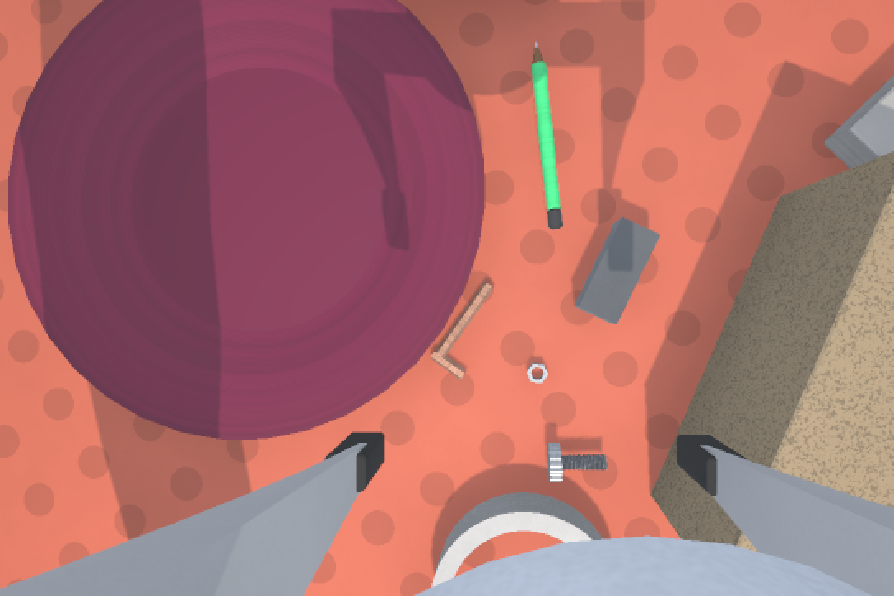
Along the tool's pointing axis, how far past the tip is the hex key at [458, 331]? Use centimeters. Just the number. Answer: 10.5
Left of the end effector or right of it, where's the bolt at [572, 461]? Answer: right
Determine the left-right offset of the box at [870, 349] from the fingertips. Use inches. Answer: 4.7 to the right
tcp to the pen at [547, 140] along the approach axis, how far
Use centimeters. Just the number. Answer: 10.2
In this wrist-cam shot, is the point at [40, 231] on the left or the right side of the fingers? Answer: left
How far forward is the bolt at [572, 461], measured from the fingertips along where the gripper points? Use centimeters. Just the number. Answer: 9.6
